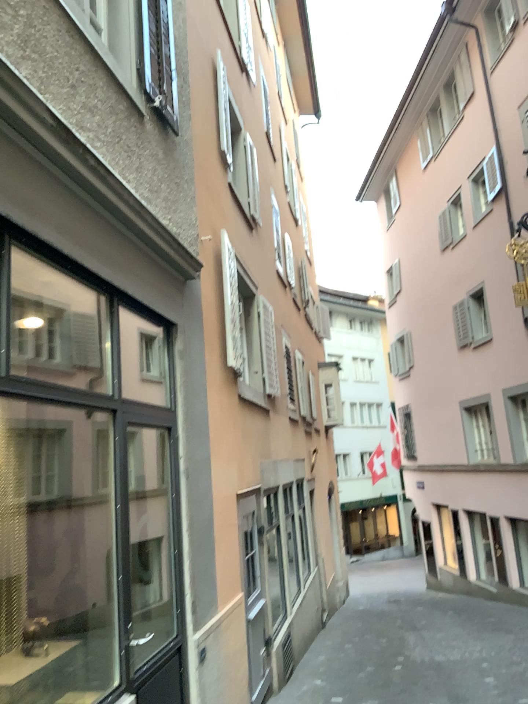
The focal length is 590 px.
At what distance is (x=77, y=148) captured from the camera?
2.91 meters

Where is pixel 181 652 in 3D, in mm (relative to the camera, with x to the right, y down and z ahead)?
(-576, 2081, 4070)

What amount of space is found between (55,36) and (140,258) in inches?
54.6

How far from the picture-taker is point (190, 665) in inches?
159

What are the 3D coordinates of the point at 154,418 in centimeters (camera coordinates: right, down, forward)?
(-74, 45, 392)

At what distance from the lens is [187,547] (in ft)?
14.2

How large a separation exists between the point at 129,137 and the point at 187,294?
128cm

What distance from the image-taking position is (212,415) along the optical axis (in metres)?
4.82

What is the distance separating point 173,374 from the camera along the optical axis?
4605 mm

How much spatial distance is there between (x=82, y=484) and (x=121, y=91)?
117 inches

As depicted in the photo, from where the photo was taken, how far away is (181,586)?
428 centimetres

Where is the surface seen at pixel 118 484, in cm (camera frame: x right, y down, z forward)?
(-82, 75, 330)

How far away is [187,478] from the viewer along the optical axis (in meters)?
4.53

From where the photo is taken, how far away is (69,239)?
3.01 metres

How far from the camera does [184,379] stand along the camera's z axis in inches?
186

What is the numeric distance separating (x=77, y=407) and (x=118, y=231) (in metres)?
1.21
